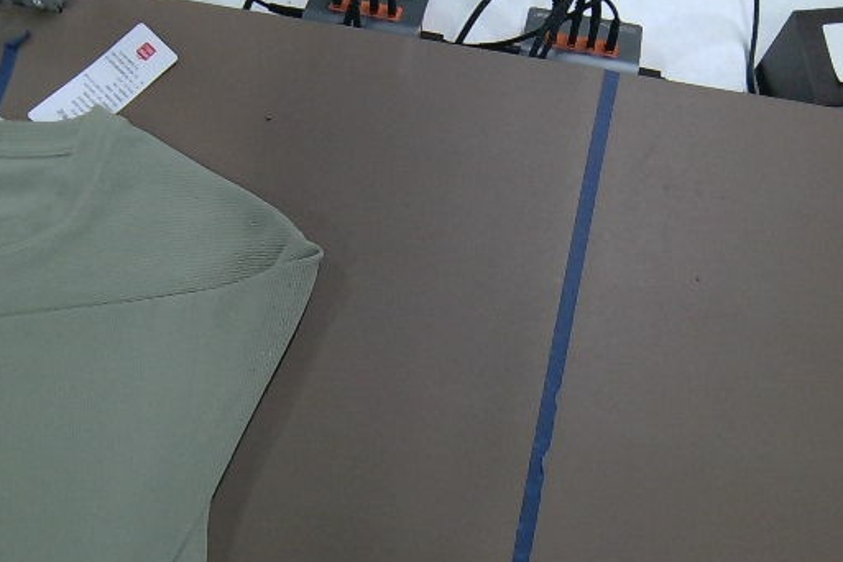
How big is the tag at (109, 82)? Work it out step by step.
True span ≈ 8.4 cm
Edge pixels: (64, 119), (161, 41)
Span in the image = sqrt((161 - 64)^2 + (119 - 41)^2) = 124 px
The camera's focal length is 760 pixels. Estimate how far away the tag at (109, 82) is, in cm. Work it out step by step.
Distance from the camera = focal length * true span / span in the image = 760 * 8.4 / 124 = 51.5 cm
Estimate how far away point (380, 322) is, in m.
0.467
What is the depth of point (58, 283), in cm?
47.6
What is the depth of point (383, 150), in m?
0.494
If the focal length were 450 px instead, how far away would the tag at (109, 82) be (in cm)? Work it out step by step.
Distance from the camera = focal length * true span / span in the image = 450 * 8.4 / 124 = 30.5 cm
